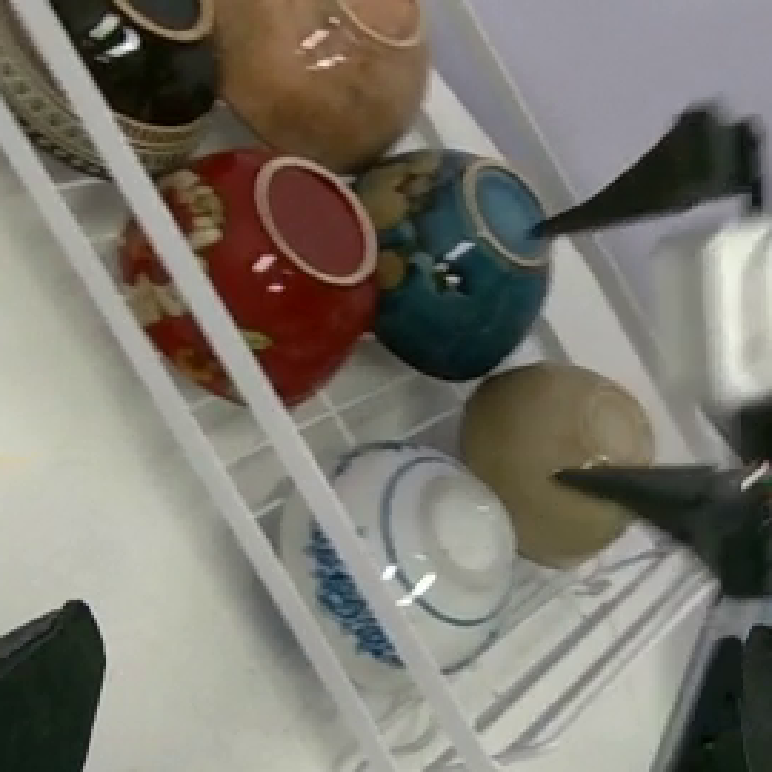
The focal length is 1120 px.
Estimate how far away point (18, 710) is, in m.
0.12
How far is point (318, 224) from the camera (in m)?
0.46
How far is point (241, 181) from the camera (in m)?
0.45
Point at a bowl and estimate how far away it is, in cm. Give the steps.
Location: (461, 261)
Endpoints: (445, 150), (473, 380)
Span in the image = √((473 - 445)² + (380 - 150)²) = 232 px
Real span ≈ 11.4 cm
Distance = focal length · real span / span in the image = 1120 · 11.4 / 232 = 55.0 cm
